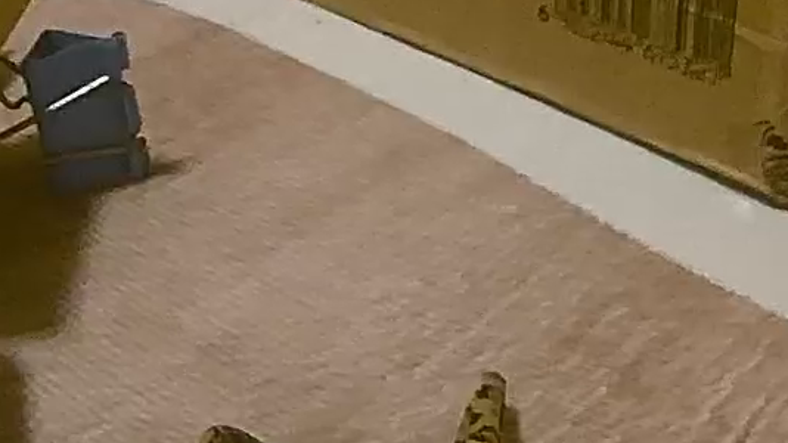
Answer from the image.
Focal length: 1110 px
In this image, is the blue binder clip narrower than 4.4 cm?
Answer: yes
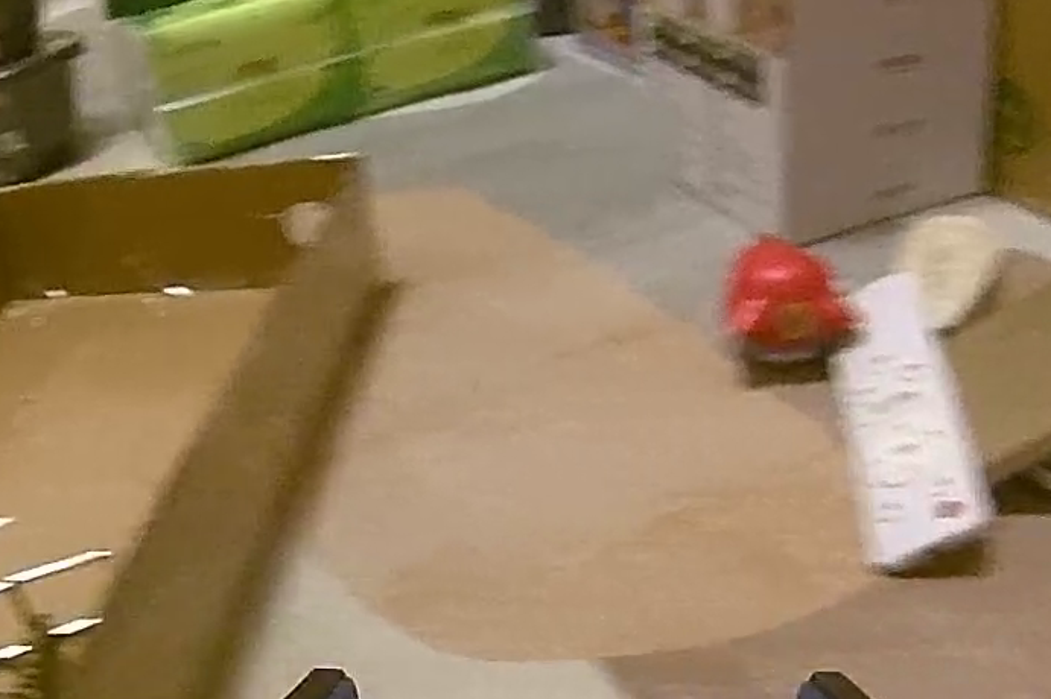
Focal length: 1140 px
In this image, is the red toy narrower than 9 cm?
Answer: yes
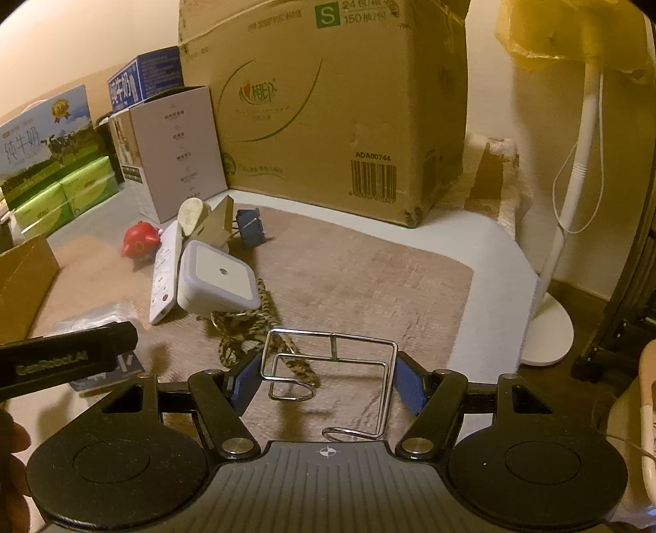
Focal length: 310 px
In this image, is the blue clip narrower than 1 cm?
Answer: no
